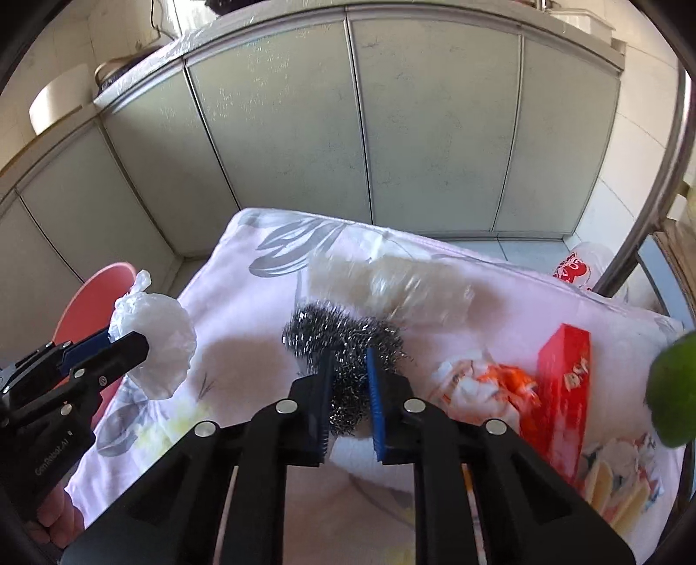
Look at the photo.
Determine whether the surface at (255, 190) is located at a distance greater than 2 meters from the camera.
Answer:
no
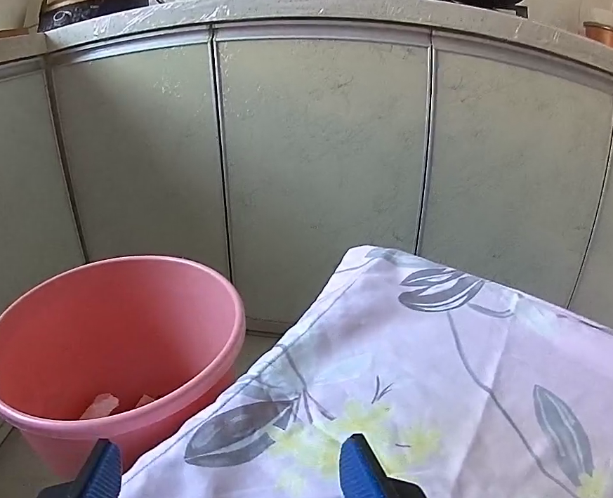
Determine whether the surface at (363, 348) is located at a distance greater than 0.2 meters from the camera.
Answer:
yes
